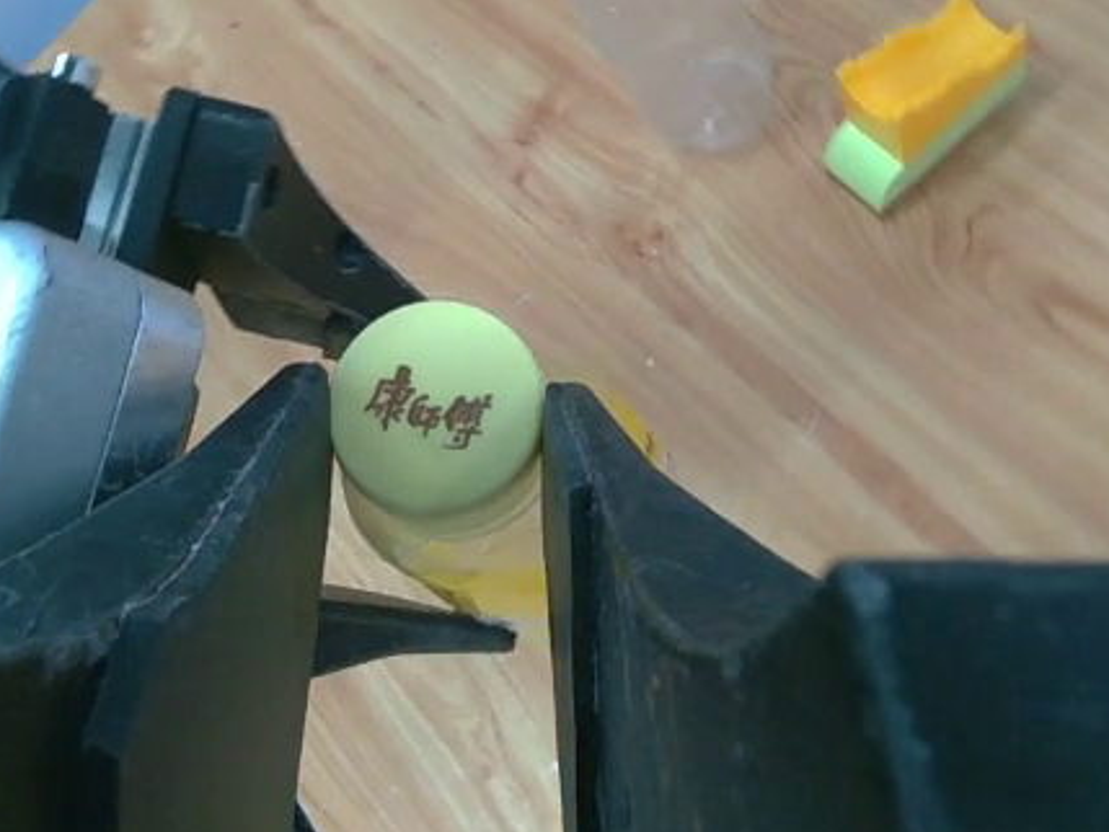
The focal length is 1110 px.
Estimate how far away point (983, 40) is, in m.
0.426
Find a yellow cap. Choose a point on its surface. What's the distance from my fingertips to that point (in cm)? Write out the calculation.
Where the fingertips would meet: at (435, 394), depth: about 14.9 cm
Yellow cap: at (440, 381), depth: about 14.8 cm
Ahead = object depth - fingertip depth = 14.8 - 14.9 = -0.1 cm
Right of the fingertips: about 0.1 cm
Down from the fingertips: about -0.2 cm
Distance = sqrt(ahead^2 + right^2 + down^2) = sqrt((-0.1)^2 + 0.1^2 + (-0.2)^2) = 0.2 cm
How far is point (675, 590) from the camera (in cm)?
7.6
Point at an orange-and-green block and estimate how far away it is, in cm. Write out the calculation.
Location: (937, 78)
Edge pixels: (829, 169), (991, 21)
Size in the image = sqrt((991 - 829)^2 + (169 - 21)^2) = 219 px
Real size: about 8.3 cm
Depth = focal length * real size / size in the image = 1110 * 8.3 / 219 = 42.1 cm
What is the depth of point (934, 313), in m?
0.435
